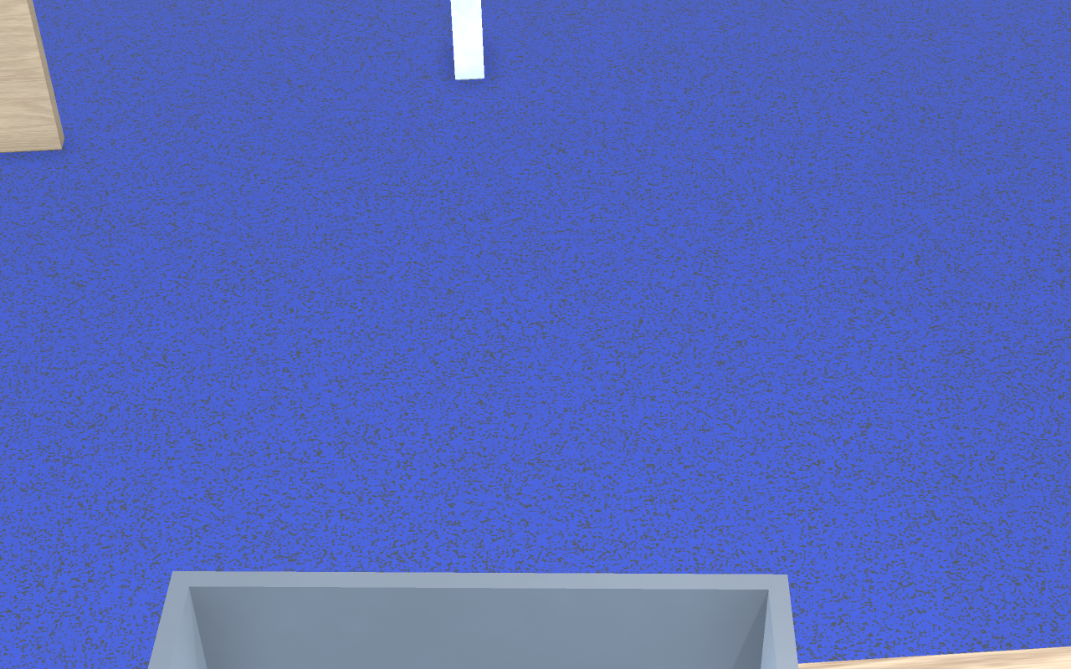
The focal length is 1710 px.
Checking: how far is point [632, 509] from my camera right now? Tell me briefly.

It's 2.13 metres away.

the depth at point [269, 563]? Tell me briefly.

The depth is 2.07 metres.

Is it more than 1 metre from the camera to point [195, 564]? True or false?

True.

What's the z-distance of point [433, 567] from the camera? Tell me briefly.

2.06 metres.

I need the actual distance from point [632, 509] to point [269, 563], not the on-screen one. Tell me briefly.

Estimated: 0.45 metres.

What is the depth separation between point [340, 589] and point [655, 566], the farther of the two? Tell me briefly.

Point [655, 566] is farther by 1.23 metres.

